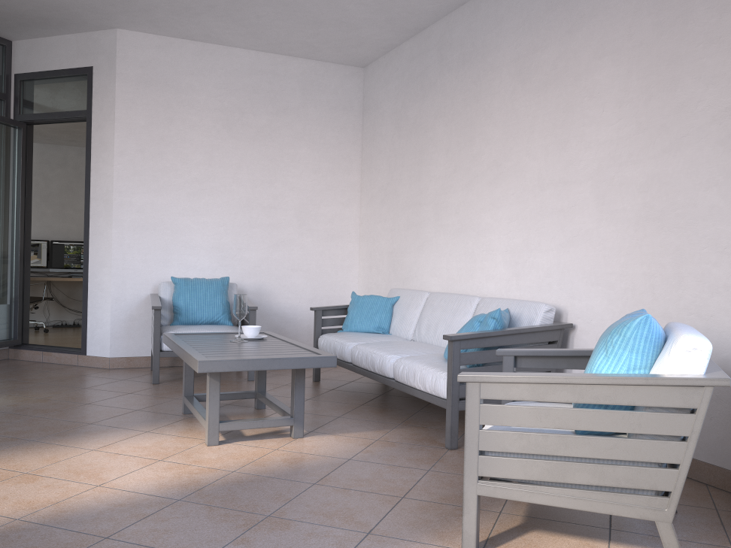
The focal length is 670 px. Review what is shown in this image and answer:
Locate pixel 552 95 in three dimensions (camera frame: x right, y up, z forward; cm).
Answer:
(113, 107, 400)

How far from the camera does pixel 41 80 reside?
6.01 meters

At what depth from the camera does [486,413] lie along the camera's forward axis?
2.18m

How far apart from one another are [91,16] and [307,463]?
4.21 meters

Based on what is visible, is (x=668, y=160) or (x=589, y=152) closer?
(x=668, y=160)

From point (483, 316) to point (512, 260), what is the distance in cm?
77

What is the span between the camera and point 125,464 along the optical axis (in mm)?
3083

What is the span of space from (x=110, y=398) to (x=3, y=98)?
324 centimetres

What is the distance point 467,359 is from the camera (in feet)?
11.4

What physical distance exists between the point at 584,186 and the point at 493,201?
880mm

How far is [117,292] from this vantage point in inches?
226

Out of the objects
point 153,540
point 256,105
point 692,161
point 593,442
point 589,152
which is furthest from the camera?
point 256,105

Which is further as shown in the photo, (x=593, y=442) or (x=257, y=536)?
(x=257, y=536)

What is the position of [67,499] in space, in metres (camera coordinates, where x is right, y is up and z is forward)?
(-1.17, -0.88, 2.63)

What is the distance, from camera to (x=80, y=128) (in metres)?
8.61

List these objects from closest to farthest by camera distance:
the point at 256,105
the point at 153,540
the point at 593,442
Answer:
the point at 593,442
the point at 153,540
the point at 256,105

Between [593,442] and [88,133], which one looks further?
[88,133]

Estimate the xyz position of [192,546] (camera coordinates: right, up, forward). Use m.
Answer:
(-0.57, -0.90, 2.22)

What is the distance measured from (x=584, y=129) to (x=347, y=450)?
220cm

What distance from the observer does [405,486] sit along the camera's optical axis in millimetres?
2873

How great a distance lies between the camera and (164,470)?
3.02 m

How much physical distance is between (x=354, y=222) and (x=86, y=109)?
2.61 m

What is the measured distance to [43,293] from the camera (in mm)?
9869
